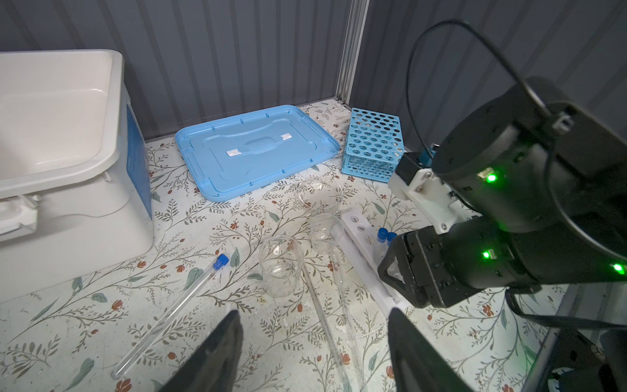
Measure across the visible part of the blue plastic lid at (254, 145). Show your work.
True size ≈ 33.9 cm
Opposite edges: (189, 170), (315, 122)
Size in pixels = √((315 − 189)² + (170 − 122)²) = 135 px
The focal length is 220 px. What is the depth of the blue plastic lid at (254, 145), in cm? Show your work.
Depth = focal length × true size ÷ size in pixels = 220 × 33.9 ÷ 135 = 55.2 cm
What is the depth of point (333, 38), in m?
0.67
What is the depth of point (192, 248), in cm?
34.7
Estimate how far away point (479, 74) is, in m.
0.48
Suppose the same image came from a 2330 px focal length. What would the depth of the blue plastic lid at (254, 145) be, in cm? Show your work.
Depth = focal length × true size ÷ size in pixels = 2330 × 33.9 ÷ 135 = 585.1 cm
